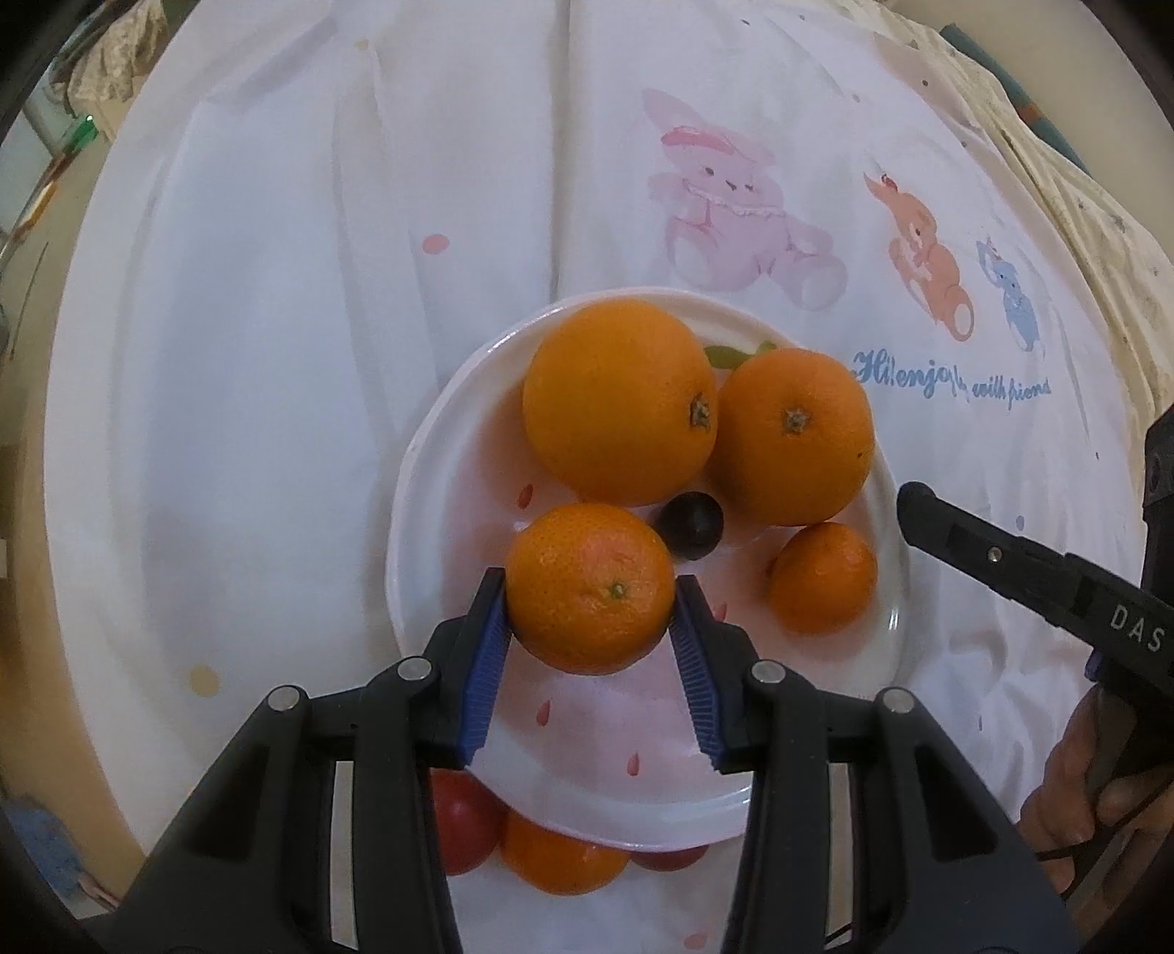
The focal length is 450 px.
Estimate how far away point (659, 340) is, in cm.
11.6
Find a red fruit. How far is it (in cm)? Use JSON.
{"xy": [463, 823], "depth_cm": 10.3}
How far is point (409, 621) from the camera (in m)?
0.111
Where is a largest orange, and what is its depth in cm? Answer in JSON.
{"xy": [617, 401], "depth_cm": 11.4}
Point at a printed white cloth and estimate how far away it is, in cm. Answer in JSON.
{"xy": [294, 331], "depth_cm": 12.9}
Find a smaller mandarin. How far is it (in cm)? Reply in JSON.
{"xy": [824, 578], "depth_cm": 13.4}
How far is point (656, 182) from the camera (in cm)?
18.7
